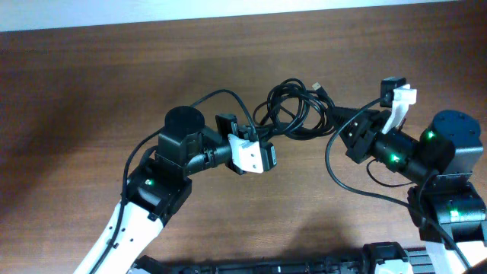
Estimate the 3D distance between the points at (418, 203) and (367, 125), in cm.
13.7
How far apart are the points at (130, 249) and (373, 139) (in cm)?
37.8
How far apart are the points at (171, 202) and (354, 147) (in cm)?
29.7
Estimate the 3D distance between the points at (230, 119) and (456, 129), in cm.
31.5
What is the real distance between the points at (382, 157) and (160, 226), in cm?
35.1
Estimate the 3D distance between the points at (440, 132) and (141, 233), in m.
0.410
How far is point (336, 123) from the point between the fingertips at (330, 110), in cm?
2.7
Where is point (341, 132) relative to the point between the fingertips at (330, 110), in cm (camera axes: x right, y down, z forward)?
1.3, 3.9, -1.9
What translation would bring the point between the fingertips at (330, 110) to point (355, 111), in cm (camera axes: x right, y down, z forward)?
3.2, 0.4, -3.6
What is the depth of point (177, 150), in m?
0.473
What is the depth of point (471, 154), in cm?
42.7
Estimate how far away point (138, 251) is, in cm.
48.1
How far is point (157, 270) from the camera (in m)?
0.686
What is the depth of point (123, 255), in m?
0.449
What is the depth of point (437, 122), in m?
0.454
